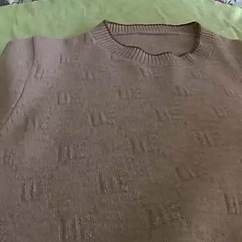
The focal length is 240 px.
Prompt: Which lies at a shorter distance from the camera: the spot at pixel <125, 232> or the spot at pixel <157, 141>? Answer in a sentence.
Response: The nearer one is the spot at pixel <125, 232>.

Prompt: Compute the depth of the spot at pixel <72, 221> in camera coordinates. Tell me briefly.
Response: Approximately 17.7cm.

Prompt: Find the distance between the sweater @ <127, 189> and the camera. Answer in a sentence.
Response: It's about 20.1cm away.

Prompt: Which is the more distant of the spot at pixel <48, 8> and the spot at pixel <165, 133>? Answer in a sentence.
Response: The farther one is the spot at pixel <48, 8>.

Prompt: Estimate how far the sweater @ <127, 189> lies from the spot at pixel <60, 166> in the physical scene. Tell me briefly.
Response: Estimated: 6.6cm.

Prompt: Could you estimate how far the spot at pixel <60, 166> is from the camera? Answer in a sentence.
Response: The camera is 21.6cm from the spot at pixel <60, 166>.

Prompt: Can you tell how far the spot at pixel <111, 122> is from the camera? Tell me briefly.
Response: 25.7cm from the camera.

